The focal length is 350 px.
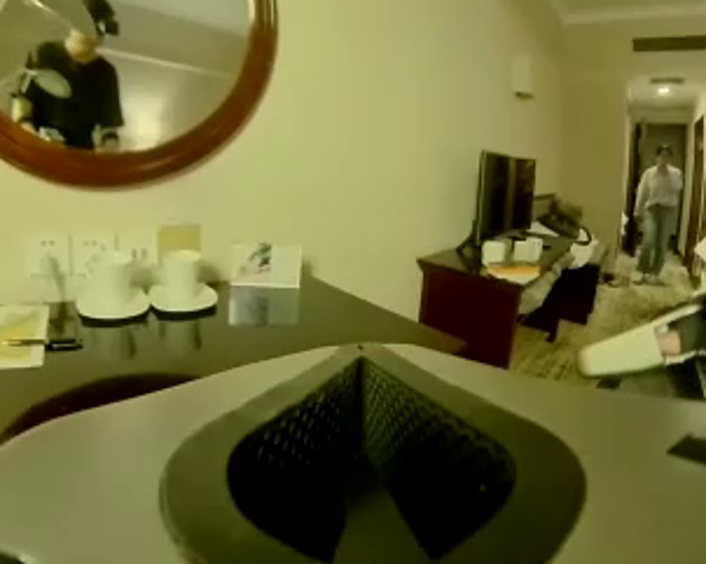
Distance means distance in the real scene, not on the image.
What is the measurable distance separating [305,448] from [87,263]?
0.787 meters

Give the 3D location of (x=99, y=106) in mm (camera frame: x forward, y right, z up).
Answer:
(562, -520, 318)

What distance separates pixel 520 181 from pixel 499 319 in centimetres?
85.2

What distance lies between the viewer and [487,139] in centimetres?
177.2

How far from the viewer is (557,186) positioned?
123.41 inches

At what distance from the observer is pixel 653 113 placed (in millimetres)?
3466

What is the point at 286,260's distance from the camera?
0.891 m

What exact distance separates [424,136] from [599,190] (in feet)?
9.331

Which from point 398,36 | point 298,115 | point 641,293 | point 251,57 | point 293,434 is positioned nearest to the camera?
point 293,434

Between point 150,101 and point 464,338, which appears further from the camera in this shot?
point 464,338

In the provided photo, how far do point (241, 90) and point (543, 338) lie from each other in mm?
2387

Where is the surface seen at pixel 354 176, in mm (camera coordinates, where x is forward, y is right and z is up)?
(1130, 3, 342)

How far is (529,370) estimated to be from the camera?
6.462 ft

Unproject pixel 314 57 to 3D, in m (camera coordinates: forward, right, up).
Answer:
(0.879, -0.117, 0.641)

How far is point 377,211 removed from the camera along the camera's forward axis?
1.255 metres

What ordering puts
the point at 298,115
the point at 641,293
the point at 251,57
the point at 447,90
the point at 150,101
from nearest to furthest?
the point at 150,101, the point at 251,57, the point at 298,115, the point at 447,90, the point at 641,293

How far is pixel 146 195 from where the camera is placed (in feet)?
2.312

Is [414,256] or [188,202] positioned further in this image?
[414,256]

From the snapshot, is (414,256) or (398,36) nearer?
(398,36)

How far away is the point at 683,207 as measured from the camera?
12.082 ft

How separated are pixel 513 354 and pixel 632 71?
3036mm

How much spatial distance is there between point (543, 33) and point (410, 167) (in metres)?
2.256

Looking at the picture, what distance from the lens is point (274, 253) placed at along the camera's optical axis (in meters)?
0.880
